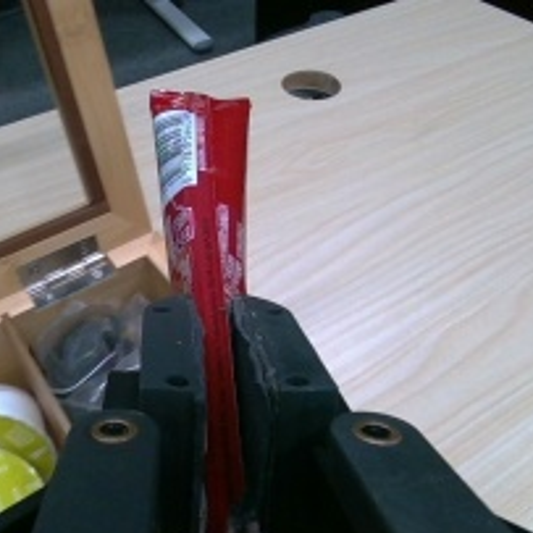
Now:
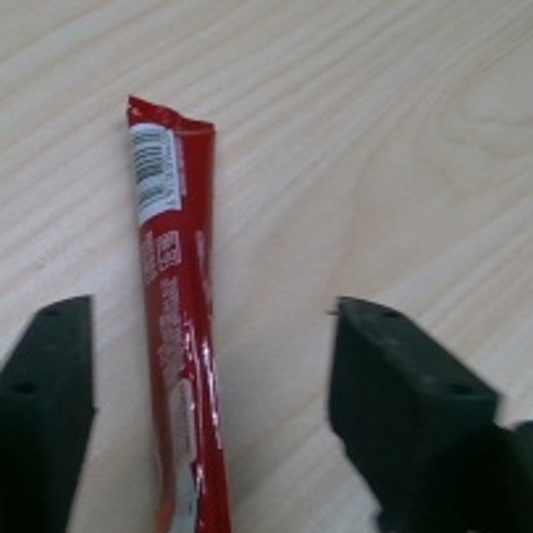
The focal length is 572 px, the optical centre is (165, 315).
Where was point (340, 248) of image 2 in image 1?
out of view
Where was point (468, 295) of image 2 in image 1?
out of view
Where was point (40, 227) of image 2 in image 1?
[415, 275]
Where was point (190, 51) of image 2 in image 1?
[472, 209]
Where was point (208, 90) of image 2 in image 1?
[484, 227]
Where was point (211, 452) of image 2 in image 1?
moved
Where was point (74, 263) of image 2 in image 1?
[434, 290]
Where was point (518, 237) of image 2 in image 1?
out of view
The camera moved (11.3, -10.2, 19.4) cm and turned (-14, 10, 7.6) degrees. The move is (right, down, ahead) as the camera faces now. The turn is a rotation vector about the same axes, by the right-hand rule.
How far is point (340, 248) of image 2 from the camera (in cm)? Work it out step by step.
Same point in image 1: out of view, so can't triangulate
Depth by eye ≈ 15.4 cm
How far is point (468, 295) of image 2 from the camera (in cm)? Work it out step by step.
Same point in image 1: out of view, so can't triangulate
Depth by eye ≈ 15.0 cm
